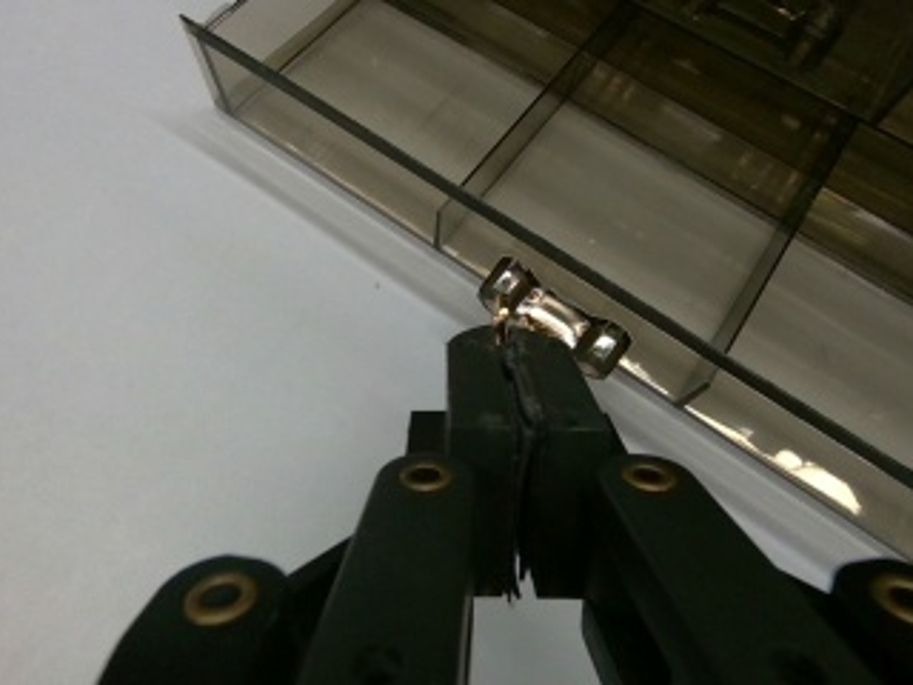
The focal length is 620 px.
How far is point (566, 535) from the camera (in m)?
0.08
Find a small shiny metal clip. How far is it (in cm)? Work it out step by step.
Location: (523, 306)
Opposite edges: (486, 283), (615, 366)
Apparent span = √((615 − 486)² + (366 − 283)²) = 153 px
Physical span ≈ 3.4 cm
Depth = focal length × physical span / apparent span = 620 × 3.4 / 153 = 13.8 cm
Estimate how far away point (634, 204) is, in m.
0.17
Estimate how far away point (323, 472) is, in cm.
13.8
